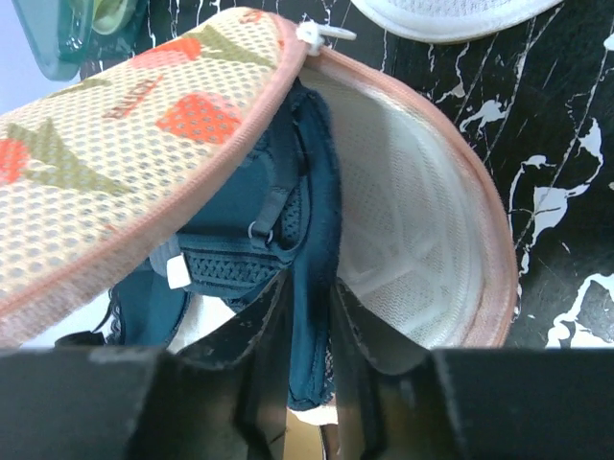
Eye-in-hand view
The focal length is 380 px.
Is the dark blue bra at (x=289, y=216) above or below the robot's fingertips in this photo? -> Above.
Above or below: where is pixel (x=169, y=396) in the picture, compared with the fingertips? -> Below.
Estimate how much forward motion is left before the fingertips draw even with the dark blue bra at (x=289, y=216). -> 1.2 cm.
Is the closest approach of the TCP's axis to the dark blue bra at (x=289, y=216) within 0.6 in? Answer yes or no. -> No.
